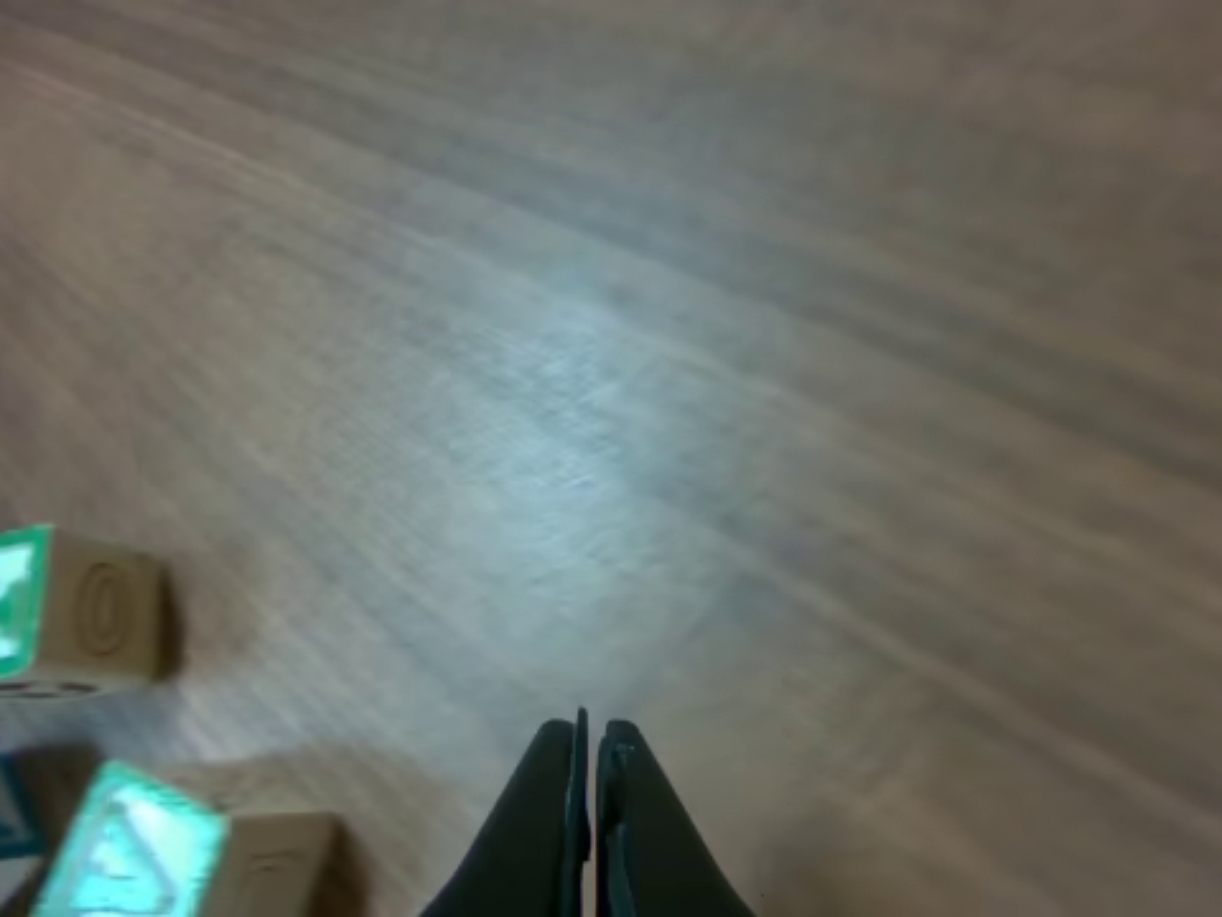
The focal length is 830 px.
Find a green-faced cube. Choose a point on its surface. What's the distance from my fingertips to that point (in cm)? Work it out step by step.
Where the fingertips would meet: at (588, 759), depth ≈ 9.5 cm
Green-faced cube: at (39, 612), depth ≈ 15.7 cm
Ahead = object depth − fingertip depth = 15.7 − 9.5 = 6.2 cm
Right of the fingertips ≈ -10.5 cm
Down from the fingertips ≈ -0.5 cm
Straight-line distance = √(ahead² + right² + down²) = √(6.2² + (-10.5)² + (-0.5)²) = 12.2 cm
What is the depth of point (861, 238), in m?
0.160
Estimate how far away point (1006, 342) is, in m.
0.144
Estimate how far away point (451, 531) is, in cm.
16.7
